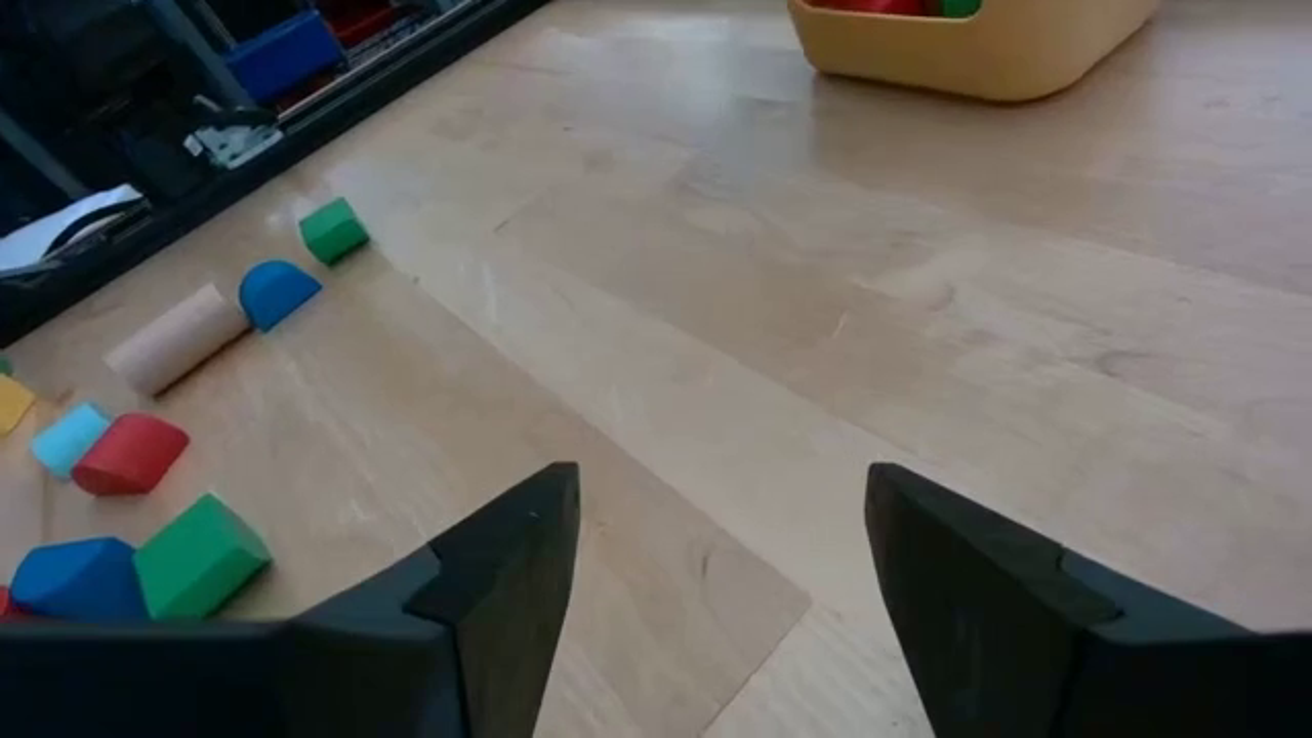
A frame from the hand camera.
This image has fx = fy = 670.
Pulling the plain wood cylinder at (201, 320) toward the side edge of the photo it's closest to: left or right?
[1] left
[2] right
[1] left
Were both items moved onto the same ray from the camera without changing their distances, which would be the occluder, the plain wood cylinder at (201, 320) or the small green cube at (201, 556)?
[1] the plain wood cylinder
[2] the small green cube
[2] the small green cube
